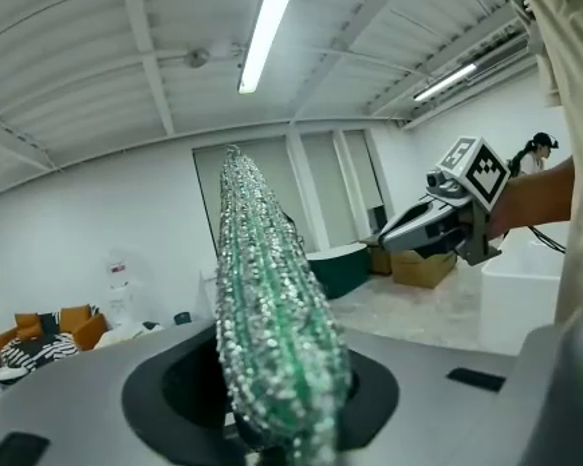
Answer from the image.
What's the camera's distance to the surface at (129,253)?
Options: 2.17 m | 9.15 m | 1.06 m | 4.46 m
2.17 m
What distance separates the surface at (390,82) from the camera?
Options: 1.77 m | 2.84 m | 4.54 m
2.84 m
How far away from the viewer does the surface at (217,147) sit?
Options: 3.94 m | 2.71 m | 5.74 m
2.71 m
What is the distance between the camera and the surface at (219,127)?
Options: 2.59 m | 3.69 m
2.59 m
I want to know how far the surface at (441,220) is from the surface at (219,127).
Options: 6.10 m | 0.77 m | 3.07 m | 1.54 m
3.07 m
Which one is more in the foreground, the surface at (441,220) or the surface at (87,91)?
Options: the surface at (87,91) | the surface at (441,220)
the surface at (441,220)
